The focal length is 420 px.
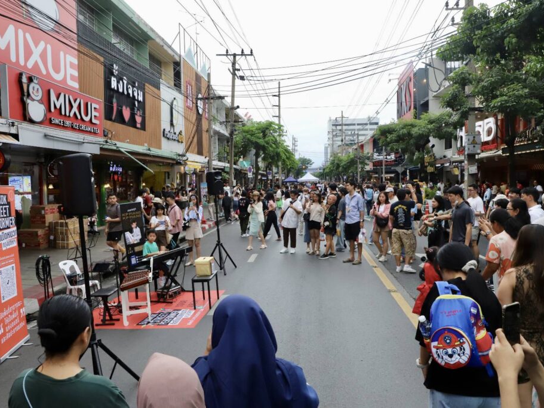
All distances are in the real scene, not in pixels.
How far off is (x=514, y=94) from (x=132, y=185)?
60.3 feet

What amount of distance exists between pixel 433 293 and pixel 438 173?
4073 cm

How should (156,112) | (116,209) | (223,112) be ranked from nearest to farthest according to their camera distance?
(116,209) < (156,112) < (223,112)

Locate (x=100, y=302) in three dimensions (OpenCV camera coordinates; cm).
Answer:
(-312, 179, 758)

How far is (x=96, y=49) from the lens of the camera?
1710 cm

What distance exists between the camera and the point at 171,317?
6547mm

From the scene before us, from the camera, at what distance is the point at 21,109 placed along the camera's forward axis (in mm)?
10901

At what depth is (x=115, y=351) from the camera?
17.2ft

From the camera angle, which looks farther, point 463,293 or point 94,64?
point 94,64

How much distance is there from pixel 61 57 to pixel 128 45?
7.75m

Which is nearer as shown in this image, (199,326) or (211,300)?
(199,326)

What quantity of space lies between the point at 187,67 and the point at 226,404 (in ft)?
95.8

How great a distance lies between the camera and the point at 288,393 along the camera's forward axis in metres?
2.11

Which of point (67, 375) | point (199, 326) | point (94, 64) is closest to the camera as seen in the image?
point (67, 375)

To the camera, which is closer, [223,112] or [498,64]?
[498,64]

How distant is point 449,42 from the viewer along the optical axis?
13.4 metres

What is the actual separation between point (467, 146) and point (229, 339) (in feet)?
52.1

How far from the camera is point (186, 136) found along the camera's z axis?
28.9 meters

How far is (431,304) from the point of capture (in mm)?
2498

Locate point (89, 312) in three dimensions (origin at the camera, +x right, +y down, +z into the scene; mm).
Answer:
(-931, 554, 2121)

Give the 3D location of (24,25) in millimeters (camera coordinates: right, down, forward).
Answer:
(-7379, -5328, 12375)

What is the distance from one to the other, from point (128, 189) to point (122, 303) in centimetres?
1736

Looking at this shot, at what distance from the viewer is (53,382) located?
182 centimetres
